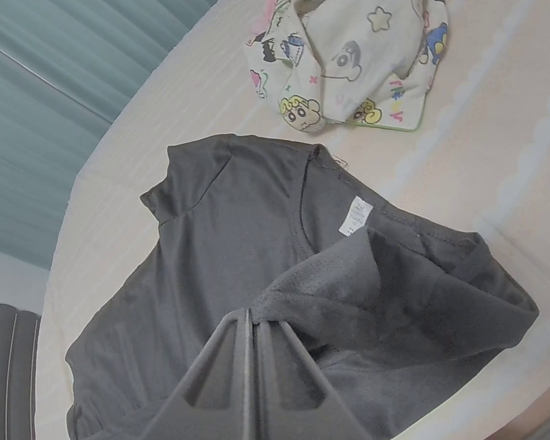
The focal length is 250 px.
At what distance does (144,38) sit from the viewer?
43.41 inches

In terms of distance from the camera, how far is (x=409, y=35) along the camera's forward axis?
0.167 meters

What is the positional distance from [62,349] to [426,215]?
749 mm

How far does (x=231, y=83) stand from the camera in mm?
419

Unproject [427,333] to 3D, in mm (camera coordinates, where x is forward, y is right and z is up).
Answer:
(144, 96, -73)

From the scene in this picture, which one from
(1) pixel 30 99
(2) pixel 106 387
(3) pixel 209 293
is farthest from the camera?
(1) pixel 30 99

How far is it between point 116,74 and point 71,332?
4.651 ft

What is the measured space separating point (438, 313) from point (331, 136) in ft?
0.600

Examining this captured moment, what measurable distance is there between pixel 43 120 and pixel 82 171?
0.546 metres

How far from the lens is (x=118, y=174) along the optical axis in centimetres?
62.3

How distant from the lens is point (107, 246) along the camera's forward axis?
1.564ft

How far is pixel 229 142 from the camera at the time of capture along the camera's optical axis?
316 millimetres

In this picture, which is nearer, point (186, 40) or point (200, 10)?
point (186, 40)

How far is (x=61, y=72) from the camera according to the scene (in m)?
0.989

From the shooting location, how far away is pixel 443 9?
173mm

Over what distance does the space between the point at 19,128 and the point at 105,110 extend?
24.69 inches

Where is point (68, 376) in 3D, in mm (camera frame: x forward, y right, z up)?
(393, -420, -354)

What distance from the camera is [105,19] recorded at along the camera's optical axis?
3.029 feet

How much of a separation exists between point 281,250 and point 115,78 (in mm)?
1598

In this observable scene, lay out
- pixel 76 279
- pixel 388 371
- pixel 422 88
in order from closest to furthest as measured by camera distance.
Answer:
pixel 388 371
pixel 422 88
pixel 76 279

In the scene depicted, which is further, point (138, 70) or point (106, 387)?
point (138, 70)

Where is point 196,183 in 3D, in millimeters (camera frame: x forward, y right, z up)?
(343, -110, 50)

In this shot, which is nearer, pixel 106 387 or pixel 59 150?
pixel 106 387
